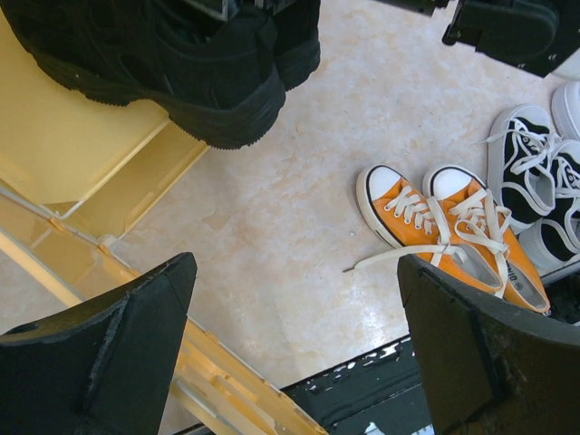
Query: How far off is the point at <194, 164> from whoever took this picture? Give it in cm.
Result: 51.7 cm from the camera.
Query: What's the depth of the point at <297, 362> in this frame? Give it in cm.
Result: Approximately 47.4 cm.
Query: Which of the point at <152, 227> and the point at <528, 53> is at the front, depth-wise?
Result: That would be the point at <528, 53>.
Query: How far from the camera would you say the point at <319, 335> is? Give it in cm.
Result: 48.8 cm or so.
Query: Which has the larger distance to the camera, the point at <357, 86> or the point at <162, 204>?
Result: The point at <357, 86> is further away.
